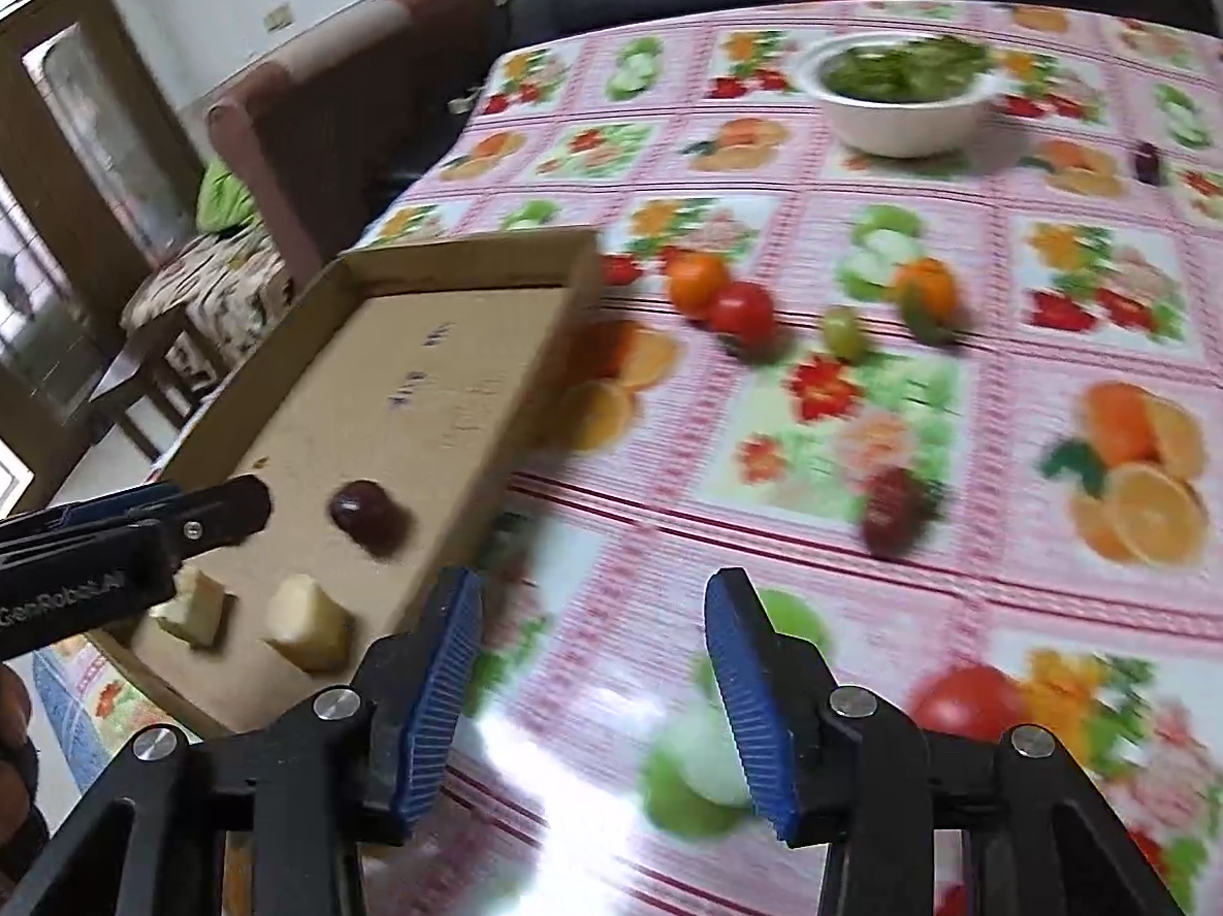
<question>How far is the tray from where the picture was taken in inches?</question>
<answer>Around 14.7 inches.</answer>
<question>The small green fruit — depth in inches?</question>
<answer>Around 10.0 inches.</answer>
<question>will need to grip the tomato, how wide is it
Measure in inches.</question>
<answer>Around 1.3 inches.</answer>
